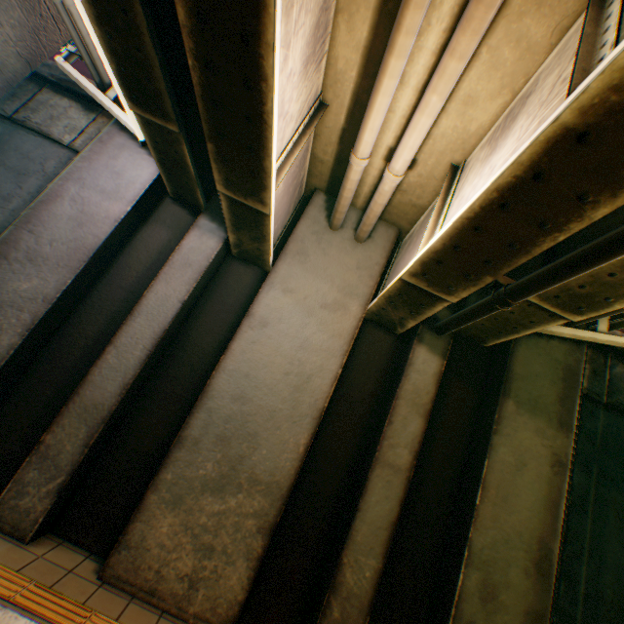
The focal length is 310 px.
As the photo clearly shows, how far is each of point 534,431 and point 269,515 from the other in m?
3.81

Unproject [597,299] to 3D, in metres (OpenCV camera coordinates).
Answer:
(2.91, -0.12, 3.18)

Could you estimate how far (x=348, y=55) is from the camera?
323cm

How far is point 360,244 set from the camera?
499 centimetres

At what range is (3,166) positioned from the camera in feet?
18.0

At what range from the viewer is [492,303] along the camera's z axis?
343 cm

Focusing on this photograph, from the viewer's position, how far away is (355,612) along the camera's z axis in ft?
11.5

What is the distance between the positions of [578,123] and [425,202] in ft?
9.75

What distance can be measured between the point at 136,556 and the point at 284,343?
286 cm

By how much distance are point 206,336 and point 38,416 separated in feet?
7.37

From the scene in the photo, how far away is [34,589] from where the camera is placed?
9.17ft

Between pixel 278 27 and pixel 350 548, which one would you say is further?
pixel 350 548

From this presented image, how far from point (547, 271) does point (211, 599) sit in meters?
4.75

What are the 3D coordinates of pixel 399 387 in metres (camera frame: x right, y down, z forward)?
(1.22, 1.05, 4.35)

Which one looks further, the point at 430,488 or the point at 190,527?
the point at 430,488

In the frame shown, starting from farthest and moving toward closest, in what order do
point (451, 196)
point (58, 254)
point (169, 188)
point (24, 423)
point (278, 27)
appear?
1. point (169, 188)
2. point (58, 254)
3. point (24, 423)
4. point (451, 196)
5. point (278, 27)

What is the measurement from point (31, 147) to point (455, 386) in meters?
8.44

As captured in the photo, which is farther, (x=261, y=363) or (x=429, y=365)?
(x=429, y=365)

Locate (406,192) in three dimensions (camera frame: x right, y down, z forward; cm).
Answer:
(135, -171, 447)

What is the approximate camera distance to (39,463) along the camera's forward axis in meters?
3.52

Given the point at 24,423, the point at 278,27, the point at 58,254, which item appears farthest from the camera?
the point at 58,254

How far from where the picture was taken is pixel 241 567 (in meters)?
3.50

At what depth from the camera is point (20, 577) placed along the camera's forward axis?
2.86 metres
